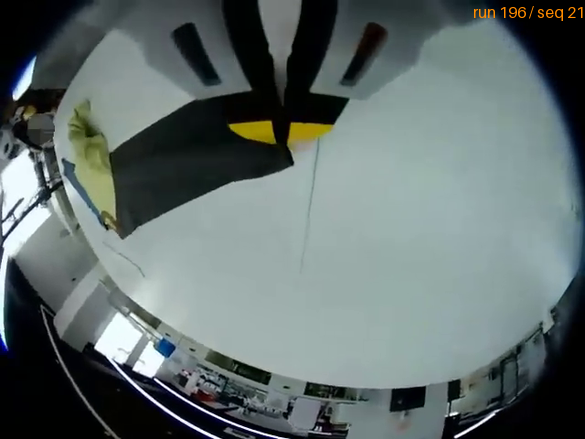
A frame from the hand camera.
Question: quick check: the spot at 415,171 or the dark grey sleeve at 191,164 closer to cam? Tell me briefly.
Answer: The spot at 415,171 is nearer the lens.

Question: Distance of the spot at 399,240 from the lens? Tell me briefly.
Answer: Somewhere near 6.7 inches.

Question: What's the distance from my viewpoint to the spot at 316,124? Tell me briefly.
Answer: The camera is 3.6 inches from the spot at 316,124.

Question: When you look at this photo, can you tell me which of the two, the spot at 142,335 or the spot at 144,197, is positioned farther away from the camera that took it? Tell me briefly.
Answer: My answer is the spot at 142,335.

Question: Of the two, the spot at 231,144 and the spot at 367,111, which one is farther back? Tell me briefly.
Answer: The spot at 231,144 sits farther back.

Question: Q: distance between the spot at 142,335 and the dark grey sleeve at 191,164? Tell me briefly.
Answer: The distance is about 267.2 inches.

